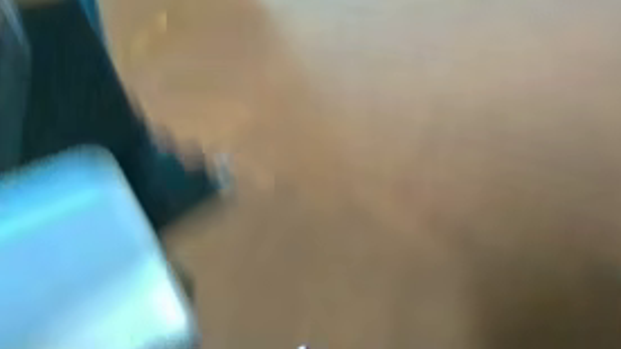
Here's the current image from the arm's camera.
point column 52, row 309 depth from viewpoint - 7.5 cm.
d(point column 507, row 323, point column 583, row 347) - 3.9 cm.
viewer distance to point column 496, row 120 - 45.8 cm.
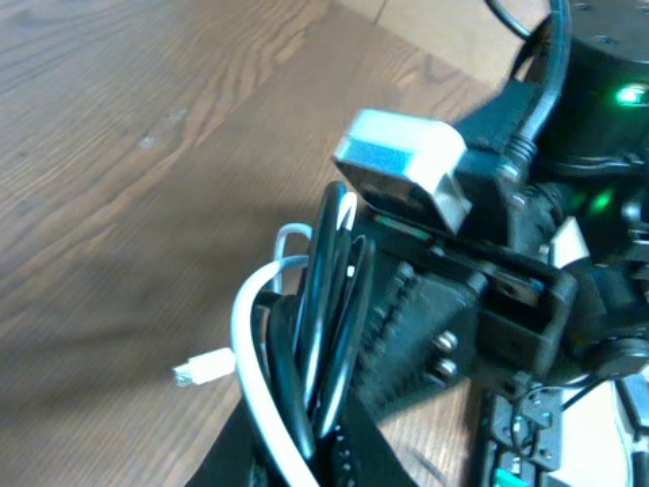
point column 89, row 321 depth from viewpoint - 34.8 cm.
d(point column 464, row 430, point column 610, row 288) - 18.2 cm.
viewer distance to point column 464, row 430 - 41.6 cm.
